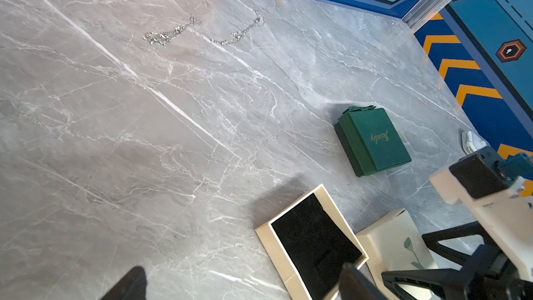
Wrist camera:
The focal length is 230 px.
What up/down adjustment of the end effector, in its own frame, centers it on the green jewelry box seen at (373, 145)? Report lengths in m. Down by 0.056 meters
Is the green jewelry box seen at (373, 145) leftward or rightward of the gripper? Right
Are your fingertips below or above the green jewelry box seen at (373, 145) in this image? Below
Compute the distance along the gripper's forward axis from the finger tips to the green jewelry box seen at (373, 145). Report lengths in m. 0.222 meters
